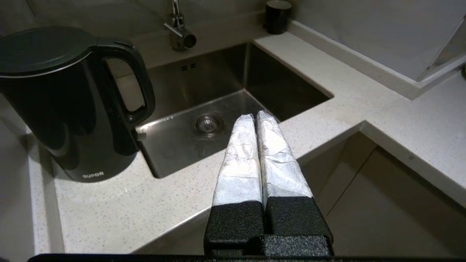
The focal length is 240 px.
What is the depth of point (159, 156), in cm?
70.0
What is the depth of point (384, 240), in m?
0.695
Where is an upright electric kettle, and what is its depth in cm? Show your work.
Pixel: (69, 102)
Edge pixels: (30, 129), (134, 46)
Apparent span = sqrt((134 - 30)**2 + (129 - 46)**2) = 133 px
Real span ~ 18.4 cm
Distance from the camera = focal length * real span / apparent span = 240 * 18.4 / 133 = 33.2 cm
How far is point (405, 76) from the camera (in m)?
0.616
